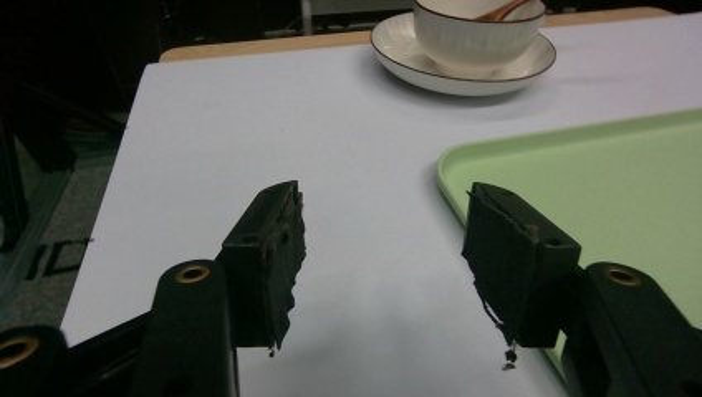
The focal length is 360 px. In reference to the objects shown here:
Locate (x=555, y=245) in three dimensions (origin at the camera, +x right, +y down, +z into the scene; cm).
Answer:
(4.2, 1.0, 7.3)

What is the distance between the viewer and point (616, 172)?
25.9 cm

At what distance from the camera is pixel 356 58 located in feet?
1.314

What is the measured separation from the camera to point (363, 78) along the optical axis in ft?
1.203

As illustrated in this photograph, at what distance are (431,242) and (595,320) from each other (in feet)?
0.502

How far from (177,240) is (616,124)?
33.7 centimetres

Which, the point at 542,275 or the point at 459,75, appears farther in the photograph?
the point at 459,75

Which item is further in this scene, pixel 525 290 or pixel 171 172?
pixel 171 172

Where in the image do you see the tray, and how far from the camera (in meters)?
[596, 174], 0.258 meters

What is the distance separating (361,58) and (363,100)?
9.1 cm

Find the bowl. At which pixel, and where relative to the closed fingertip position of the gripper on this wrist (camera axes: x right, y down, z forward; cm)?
(476, 32), offset (9.1, -14.2, 17.5)

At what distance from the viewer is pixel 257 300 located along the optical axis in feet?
0.249

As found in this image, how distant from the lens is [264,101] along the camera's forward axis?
33.3cm

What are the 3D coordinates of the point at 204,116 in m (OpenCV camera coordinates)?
(-0.128, -0.072, 0.314)

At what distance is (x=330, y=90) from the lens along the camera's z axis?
13.75 inches

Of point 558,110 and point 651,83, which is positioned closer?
point 558,110

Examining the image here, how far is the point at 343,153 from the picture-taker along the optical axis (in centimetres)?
27.8

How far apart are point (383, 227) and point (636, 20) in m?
0.545

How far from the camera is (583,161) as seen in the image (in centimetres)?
26.9
